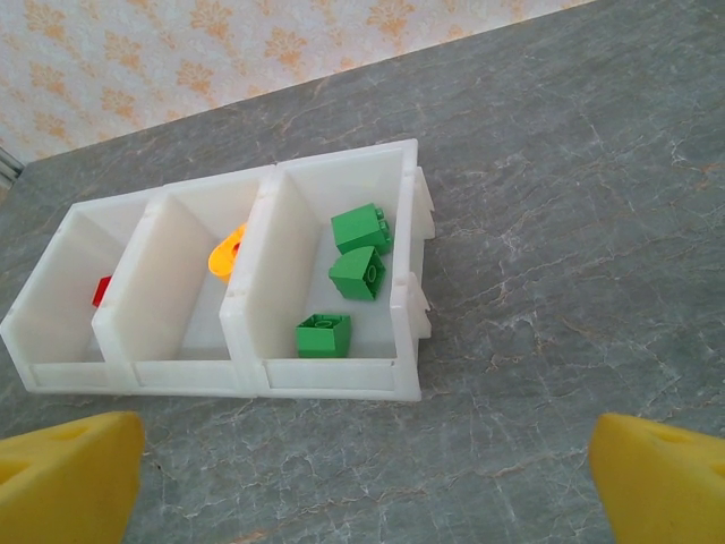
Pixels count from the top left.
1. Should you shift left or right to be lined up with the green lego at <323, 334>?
I'd say left.
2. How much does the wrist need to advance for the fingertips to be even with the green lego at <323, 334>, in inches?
Roughly 7.7 in.
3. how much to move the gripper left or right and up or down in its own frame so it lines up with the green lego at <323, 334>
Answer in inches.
Go 1.2 in left and 4.3 in down.
